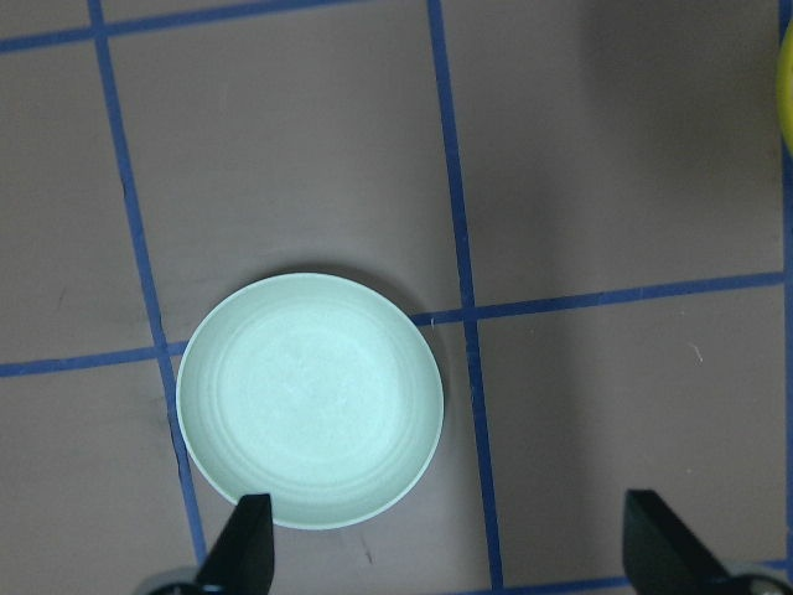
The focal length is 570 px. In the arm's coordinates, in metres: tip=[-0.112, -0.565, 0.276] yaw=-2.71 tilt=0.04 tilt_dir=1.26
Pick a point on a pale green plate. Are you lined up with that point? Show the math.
Pale green plate: at (310, 393)
Where the gripper would land: (425, 324)
Gap right in the picture ~ -0.091 m
Gap up in the picture ~ -0.054 m
Picture right, in the arm's axes = (cos(yaw), sin(yaw)) = (cos(-2.71), sin(-2.71)) = (-0.908, -0.418)
Picture up, in the arm's axes = (-sin(yaw), cos(yaw)) = (0.418, -0.908)
Move = gap right * picture right + gap up * picture up = -0.091 * (-0.908, -0.418) + (-0.054) * (0.418, -0.908) = (0.060, 0.087) m
Goal = tip + move = (-0.112, -0.565) + (0.060, 0.087) = (-0.052, -0.478) m
Distance to move = sqrt(0.060**2 + 0.087**2) = 0.106 m
Lined up (within 0.02 m)? 0.106 >= 0.02, so no
